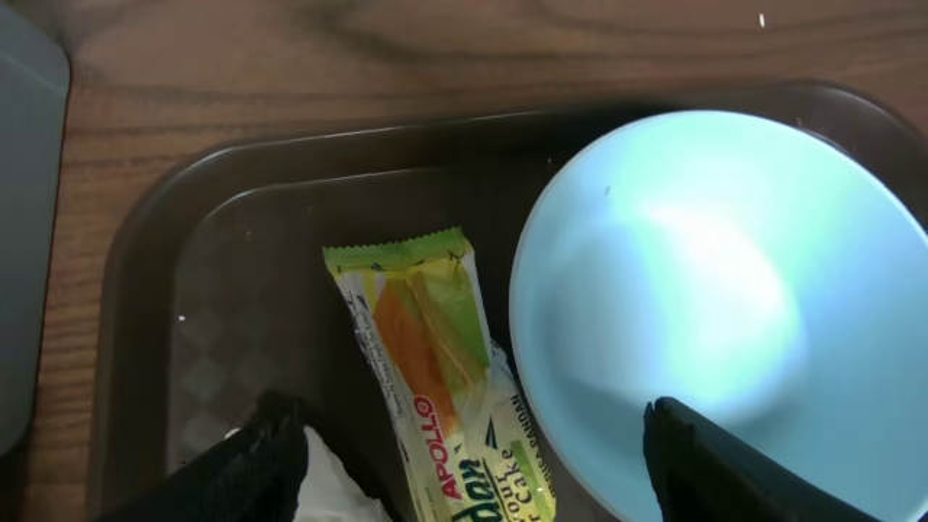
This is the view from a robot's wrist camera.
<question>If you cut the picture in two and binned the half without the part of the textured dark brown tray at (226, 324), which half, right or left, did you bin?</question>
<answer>Right</answer>
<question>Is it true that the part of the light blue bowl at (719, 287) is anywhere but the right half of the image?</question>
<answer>No</answer>
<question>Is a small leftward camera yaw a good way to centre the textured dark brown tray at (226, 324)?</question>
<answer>Yes</answer>
